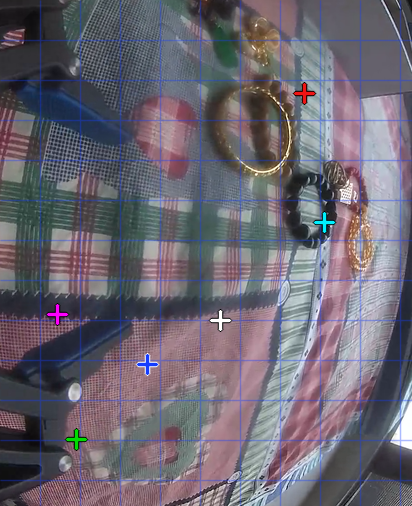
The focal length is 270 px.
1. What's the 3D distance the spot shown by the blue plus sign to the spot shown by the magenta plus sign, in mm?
They're about 63mm apart.
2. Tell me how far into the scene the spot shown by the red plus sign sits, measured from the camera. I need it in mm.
Roughly 223mm from the viewpoint.
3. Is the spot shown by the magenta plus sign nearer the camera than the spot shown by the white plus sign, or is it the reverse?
Should be the spot shown by the magenta plus sign.
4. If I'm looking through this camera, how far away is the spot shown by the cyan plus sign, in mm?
It's about 255mm away.
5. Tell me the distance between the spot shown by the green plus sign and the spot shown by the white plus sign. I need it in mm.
It's about 129mm.
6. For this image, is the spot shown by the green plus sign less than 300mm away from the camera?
yes
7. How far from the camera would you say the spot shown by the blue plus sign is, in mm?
155mm from the camera.
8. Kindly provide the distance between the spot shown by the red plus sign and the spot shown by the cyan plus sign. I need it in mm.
Roughly 132mm.
